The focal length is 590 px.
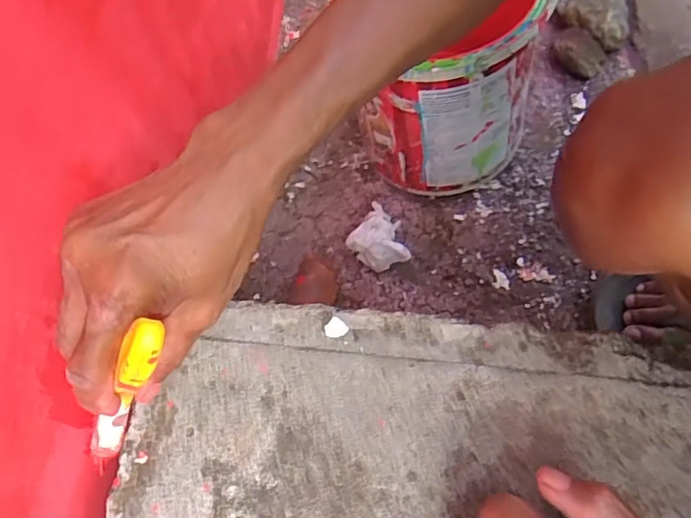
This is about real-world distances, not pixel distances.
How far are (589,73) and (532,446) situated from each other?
0.545m

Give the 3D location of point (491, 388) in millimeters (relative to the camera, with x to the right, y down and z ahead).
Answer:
(77, 68, 306)

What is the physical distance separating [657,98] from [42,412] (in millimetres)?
310

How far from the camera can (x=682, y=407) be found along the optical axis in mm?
296

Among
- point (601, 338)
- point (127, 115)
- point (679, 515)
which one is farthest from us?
point (127, 115)

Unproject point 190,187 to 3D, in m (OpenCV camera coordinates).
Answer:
(-0.067, -0.031, 0.255)

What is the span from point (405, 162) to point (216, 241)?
37.6 cm

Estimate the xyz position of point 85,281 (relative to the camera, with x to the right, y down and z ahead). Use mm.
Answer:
(-100, 9, 227)

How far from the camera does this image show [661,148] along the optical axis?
0.706 feet

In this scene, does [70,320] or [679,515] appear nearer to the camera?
[70,320]

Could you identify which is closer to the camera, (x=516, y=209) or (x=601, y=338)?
(x=601, y=338)

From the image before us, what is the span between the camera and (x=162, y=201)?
0.817 feet

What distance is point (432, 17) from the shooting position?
0.298m

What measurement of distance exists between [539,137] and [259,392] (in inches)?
19.40

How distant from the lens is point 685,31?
677 millimetres

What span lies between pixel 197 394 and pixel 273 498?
68 mm

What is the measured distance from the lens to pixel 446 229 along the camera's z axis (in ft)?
2.048

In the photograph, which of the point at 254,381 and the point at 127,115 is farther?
the point at 127,115

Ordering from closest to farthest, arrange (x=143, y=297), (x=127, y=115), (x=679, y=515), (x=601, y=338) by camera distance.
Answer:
(x=143, y=297)
(x=679, y=515)
(x=601, y=338)
(x=127, y=115)

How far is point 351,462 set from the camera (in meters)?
0.294

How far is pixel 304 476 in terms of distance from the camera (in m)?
0.293

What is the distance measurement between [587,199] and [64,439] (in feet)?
0.954

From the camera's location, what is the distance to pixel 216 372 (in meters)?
0.318
